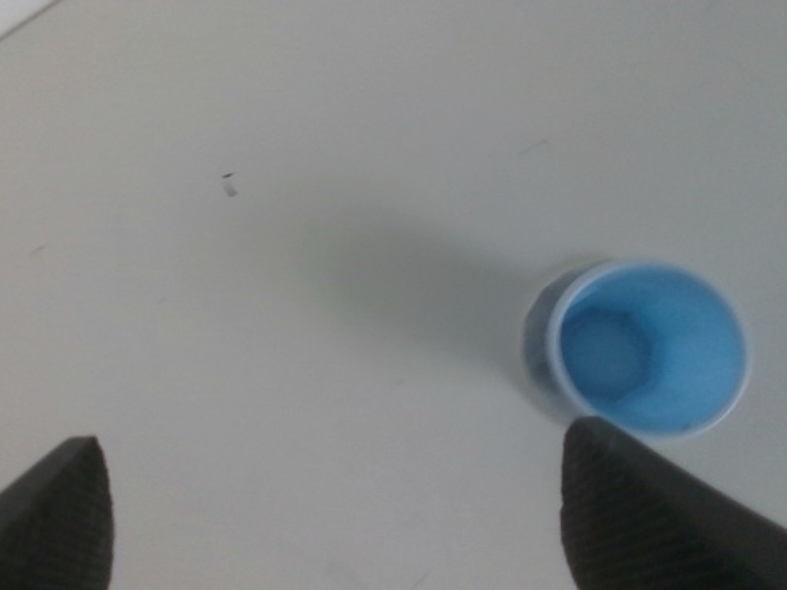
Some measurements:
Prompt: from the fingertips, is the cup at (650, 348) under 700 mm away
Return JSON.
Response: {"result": true}

